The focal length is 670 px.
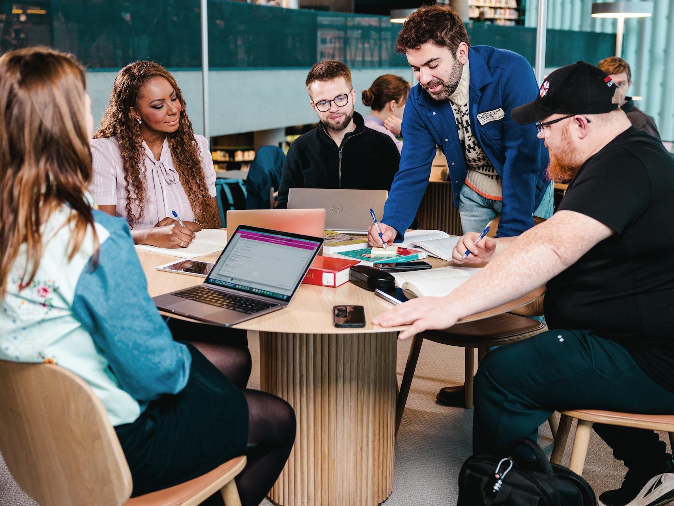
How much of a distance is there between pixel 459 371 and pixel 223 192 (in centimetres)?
193

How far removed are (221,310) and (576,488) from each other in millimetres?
945

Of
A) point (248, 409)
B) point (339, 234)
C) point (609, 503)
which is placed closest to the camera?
point (248, 409)

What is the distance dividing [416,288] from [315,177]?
1.48 m

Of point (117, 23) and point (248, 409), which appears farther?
point (117, 23)

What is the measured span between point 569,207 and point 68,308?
113 cm

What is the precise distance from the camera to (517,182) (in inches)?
97.0

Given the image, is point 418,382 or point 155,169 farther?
point 418,382

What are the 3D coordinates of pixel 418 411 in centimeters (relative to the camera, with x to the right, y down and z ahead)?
(34, 67, 285)

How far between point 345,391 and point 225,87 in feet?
17.7

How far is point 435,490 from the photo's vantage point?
224 centimetres

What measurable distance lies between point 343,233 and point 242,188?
2.10 m

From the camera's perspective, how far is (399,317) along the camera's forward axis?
5.05ft

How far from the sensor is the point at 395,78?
4.62 metres

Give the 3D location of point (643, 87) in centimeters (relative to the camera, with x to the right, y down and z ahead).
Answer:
(489, -264, 1072)

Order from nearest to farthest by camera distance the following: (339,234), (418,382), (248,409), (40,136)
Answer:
(40,136) → (248,409) → (339,234) → (418,382)

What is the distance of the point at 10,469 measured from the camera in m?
1.35

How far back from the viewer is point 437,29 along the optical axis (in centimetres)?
239

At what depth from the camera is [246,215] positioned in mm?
1993

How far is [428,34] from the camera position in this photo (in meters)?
2.39

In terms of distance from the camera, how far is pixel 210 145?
7156 millimetres

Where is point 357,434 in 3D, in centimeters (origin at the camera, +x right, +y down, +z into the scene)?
(6, 54, 201)

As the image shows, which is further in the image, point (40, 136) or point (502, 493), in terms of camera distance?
point (502, 493)
